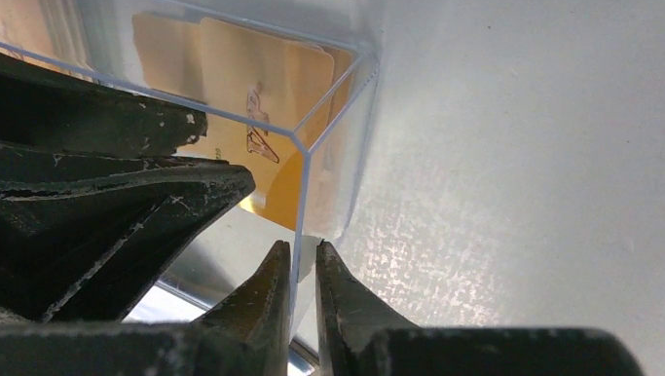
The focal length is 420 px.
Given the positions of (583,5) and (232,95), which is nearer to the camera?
(583,5)

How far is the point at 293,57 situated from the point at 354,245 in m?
0.091

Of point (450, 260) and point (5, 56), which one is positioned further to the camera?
point (450, 260)

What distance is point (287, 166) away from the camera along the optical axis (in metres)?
0.175

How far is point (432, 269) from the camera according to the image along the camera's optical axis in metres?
0.188

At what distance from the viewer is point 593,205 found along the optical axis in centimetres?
14.4

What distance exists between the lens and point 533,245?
0.163 meters

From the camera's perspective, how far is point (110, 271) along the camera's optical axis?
4.97 inches

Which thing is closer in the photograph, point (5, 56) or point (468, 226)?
point (5, 56)

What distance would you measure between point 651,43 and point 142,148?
17.0 centimetres

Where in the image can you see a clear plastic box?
(316, 110)

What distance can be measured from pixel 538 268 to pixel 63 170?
165 millimetres

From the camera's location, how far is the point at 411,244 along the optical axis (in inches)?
7.28

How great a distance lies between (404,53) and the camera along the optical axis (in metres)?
0.139

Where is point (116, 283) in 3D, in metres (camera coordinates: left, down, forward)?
(0.070, 0.031, 0.130)

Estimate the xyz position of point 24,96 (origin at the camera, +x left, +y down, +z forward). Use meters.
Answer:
(0.099, -0.029, 0.128)

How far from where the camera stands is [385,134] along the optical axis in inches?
6.26

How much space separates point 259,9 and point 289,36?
0.047 feet
